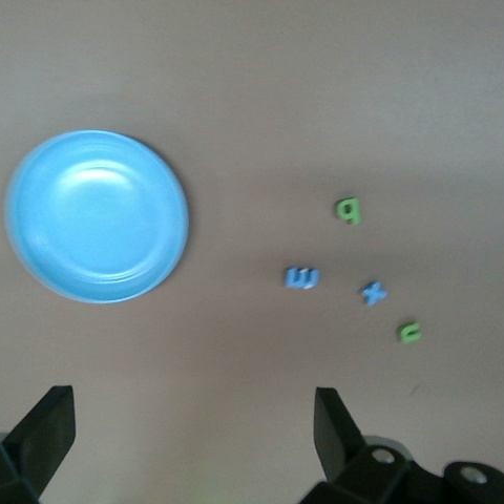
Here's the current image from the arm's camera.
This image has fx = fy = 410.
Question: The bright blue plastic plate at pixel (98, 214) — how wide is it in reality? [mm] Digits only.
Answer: 202

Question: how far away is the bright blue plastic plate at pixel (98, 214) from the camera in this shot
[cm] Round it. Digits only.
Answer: 48

